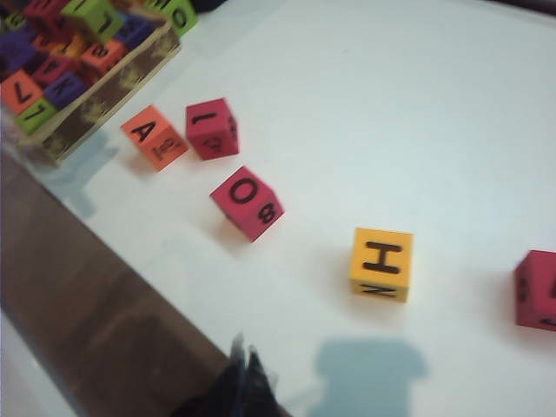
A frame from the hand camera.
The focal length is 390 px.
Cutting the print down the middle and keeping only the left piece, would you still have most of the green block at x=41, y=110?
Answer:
Yes.
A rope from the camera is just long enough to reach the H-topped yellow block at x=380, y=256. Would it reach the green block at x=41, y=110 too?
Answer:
No.
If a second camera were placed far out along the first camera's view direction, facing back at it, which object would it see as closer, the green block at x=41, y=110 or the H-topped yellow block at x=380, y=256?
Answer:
The green block.
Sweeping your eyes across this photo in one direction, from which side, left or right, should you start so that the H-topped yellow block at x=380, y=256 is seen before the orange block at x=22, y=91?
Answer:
Right.
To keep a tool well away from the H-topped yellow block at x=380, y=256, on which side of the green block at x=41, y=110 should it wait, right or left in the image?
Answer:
Left.
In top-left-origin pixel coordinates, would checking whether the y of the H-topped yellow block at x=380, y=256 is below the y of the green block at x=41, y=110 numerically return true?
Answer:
No.
